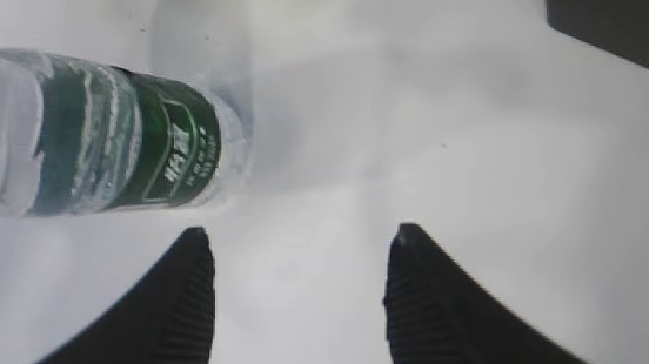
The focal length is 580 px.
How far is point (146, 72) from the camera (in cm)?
32.1
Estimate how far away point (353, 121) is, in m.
0.264
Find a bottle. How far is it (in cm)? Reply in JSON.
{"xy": [33, 134], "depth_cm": 17.8}
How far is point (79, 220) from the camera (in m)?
0.333
